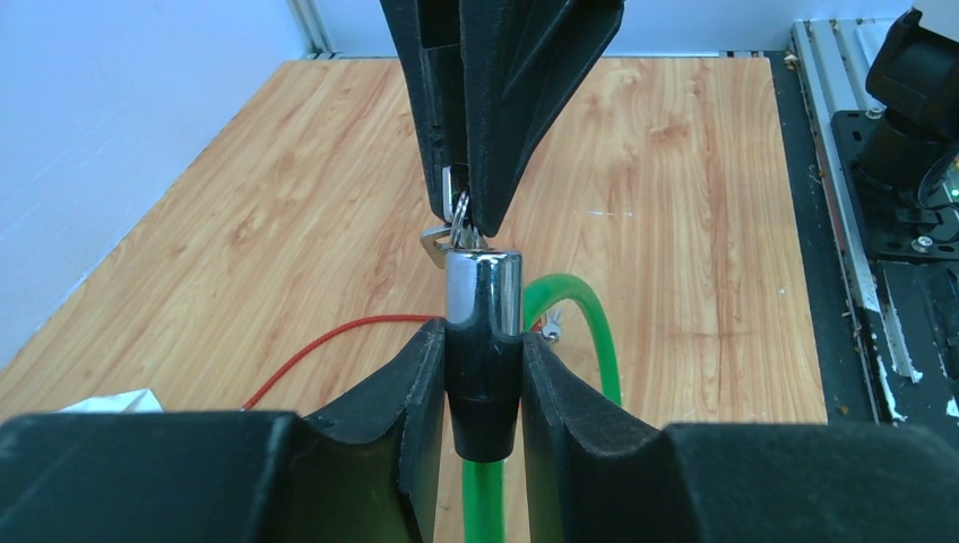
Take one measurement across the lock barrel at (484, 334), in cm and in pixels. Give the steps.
Real size ≈ 5.7 cm
Endpoints: (484, 250), (484, 463)
Apparent size = 463 - 250 = 213 px
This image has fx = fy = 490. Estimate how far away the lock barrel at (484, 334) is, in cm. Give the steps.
Distance from the camera = focal length × real size / apparent size = 490 × 5.7 / 213 = 13.1 cm
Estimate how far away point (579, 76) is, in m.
0.143
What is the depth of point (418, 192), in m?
0.534
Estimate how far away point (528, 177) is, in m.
0.525
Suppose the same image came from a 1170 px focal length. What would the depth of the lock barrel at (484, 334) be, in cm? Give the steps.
Distance from the camera = focal length × real size / apparent size = 1170 × 5.7 / 213 = 31.3 cm
